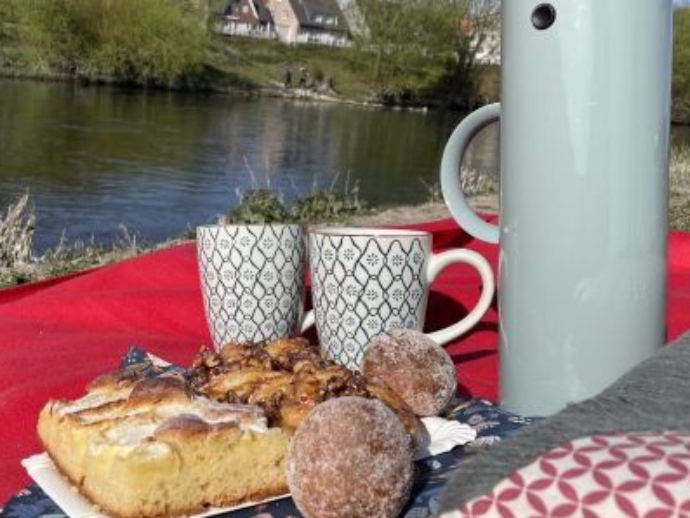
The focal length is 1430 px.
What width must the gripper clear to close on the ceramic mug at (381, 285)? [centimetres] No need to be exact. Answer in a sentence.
That'd be about 10 cm.
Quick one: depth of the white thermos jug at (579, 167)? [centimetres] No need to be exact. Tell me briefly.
88 cm.
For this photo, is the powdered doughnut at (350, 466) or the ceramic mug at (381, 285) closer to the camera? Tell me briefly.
The powdered doughnut.
